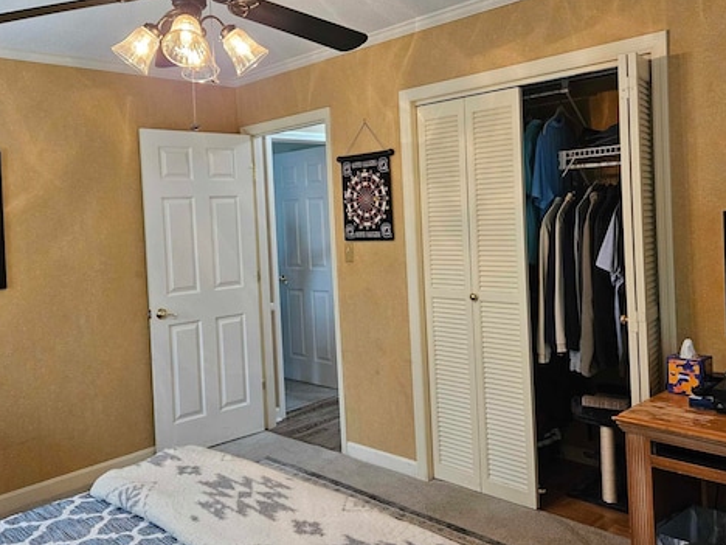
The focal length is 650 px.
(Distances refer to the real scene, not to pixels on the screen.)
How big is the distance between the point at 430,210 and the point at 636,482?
5.48 feet

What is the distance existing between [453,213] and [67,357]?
7.50ft

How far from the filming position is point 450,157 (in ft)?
10.9

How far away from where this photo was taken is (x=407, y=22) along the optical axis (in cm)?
336

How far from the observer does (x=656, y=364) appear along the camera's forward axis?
2.65m

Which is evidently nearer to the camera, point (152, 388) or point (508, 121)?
point (508, 121)

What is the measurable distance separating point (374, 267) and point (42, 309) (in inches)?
72.7

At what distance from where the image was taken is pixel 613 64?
9.04 ft

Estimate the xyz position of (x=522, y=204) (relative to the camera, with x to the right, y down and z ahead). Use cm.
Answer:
(74, -32, 307)

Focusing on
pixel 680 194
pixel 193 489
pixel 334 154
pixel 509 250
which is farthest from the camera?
pixel 334 154

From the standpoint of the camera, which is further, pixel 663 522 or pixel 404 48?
pixel 404 48

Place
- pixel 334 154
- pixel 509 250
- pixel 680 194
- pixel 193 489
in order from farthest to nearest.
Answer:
pixel 334 154, pixel 509 250, pixel 680 194, pixel 193 489

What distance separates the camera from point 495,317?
323 centimetres

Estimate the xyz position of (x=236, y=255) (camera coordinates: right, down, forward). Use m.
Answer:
(-0.84, -0.12, 4.34)

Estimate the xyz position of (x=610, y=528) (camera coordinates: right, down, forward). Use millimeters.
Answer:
(1097, 1133, 2995)

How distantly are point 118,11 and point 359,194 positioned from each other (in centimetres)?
157

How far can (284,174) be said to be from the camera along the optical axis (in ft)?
19.3

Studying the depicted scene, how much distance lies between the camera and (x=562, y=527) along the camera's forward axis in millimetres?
3020

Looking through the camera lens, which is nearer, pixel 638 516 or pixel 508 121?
pixel 638 516

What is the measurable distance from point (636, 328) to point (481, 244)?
2.97ft

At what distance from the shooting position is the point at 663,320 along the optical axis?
2.69 meters

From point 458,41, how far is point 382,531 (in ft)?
7.85

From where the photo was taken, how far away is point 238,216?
4341 mm
